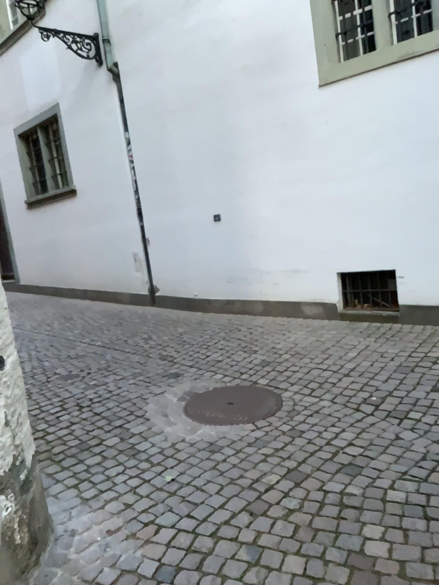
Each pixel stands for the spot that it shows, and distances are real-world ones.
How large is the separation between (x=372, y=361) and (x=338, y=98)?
2.53 meters

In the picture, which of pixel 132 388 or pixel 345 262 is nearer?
pixel 132 388

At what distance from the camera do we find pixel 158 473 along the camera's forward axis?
2664 millimetres

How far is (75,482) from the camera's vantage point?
264 centimetres

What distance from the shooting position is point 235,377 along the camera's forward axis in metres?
4.09

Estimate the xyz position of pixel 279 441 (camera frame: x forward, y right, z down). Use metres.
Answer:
(2.91, 0.36, 0.92)

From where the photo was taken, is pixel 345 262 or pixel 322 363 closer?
pixel 322 363

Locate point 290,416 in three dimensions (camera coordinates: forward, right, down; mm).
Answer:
(3252, 479, 864)

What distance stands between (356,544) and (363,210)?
341cm

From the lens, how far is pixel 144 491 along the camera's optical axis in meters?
2.50

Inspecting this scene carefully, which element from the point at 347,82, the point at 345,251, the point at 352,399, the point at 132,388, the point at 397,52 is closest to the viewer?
the point at 352,399

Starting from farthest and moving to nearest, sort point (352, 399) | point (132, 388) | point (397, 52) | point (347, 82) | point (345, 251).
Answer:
point (345, 251), point (347, 82), point (397, 52), point (132, 388), point (352, 399)

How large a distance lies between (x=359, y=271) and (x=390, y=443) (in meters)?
2.42

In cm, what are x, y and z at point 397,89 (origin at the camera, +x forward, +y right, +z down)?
(433, 159, -175)

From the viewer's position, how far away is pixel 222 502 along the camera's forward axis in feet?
7.66

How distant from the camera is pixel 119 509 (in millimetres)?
2361

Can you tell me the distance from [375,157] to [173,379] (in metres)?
2.75

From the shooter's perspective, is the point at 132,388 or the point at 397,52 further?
the point at 397,52

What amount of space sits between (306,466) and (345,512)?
430 mm

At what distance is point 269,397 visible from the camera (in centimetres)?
361

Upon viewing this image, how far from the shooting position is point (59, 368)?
472cm

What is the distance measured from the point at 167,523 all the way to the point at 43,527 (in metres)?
0.53

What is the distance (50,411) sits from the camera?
11.9 ft
